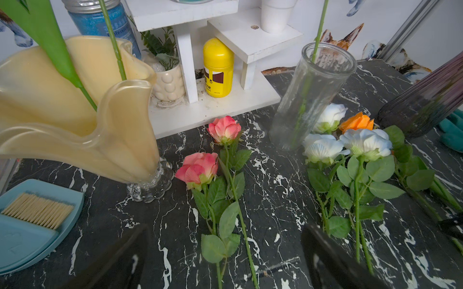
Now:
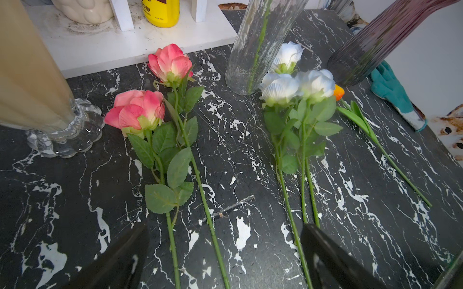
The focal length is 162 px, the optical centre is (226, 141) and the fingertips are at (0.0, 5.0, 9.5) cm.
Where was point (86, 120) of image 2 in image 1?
[162, 174]
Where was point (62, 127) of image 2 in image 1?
[149, 180]
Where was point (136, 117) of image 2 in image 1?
[197, 174]
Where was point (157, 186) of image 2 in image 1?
[210, 236]
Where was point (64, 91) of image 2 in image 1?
[156, 157]
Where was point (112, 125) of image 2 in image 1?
[180, 179]
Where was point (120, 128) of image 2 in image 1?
[185, 182]
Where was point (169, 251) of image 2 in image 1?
out of view
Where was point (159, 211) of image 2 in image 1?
[211, 261]
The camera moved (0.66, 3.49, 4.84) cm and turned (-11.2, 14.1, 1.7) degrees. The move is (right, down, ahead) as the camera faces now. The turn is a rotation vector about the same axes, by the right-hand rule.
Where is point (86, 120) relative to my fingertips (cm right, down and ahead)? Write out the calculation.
Match in image 1: (162, 174)
Lens distortion: small
With the camera's turn undone = (162, 174) rotated by (11.2, -14.1, -1.7) degrees = (113, 147)
Parallax in x = 113 - 86 = 27 px
Pixels from centre = 113 - 226 = -113 px
Depth = (focal length × move right - pixels from centre × move ahead) / parallax = (162 × 0.66 - (-113) × 4.84) / 27 = (106.92 - (-546.92)) / 27 = 653.84 / 27 = 24.2 cm
Right of the camera ≈ -21.0 cm
Down from the camera ≈ -2.9 cm
From the fingertips = (right, down, depth) - fingertips = (-21.0, -2.9, 24.2) - (0.0, 5.0, 9.5) = (-21.0, -7.9, 14.7) cm
Between the fingers? no
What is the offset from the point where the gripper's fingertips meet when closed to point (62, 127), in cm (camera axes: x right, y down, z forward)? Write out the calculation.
Match in image 1: (149, 180)
Lens distortion: small
With the camera's turn undone = (149, 180) rotated by (11.2, -14.1, -1.7) degrees = (97, 154)
Parallax in x = 97 - 62 = 35 px
Pixels from centre = 97 - 226 = -129 px
Depth = (focal length × move right - pixels from centre × move ahead) / parallax = (162 × 0.66 - (-129) × 4.84) / 35 = (106.92 - (-624.36)) / 35 = 731.28 / 35 = 20.9 cm
Right of the camera ≈ -21.2 cm
Down from the camera ≈ -1.6 cm
From the fingertips = (right, down, depth) - fingertips = (-21.2, -1.6, 20.9) - (0.0, 5.0, 9.5) = (-21.2, -6.6, 11.4) cm
Between the fingers? no
